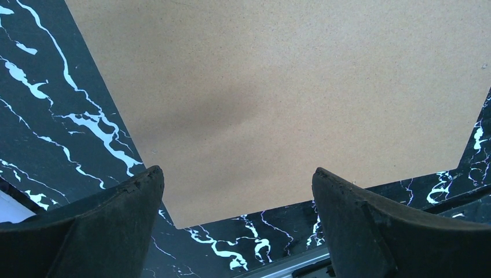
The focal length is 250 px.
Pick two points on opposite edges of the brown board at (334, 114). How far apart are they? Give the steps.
Physical size ≈ 31.8 cm
Edge pixels: (120, 114), (477, 114)
Size in pixels = 477 - 120 = 357 px
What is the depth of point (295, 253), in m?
0.32
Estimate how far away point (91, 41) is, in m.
0.16
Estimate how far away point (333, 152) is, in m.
0.24
